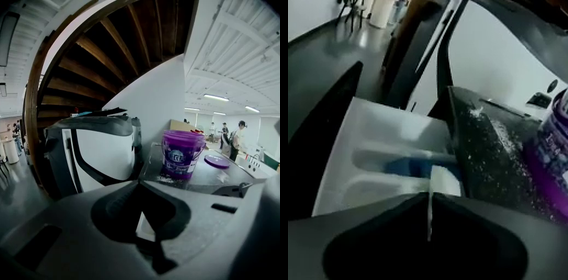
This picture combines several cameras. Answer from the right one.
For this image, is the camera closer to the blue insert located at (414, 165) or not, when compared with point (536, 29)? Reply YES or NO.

YES

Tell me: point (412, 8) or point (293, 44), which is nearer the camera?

point (412, 8)

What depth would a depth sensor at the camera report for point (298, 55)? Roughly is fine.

141 centimeters

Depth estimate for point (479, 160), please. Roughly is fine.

15 centimeters

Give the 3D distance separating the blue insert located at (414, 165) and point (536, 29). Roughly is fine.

45 centimeters

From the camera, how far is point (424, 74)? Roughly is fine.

60 centimeters

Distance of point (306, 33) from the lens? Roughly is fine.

161 centimeters

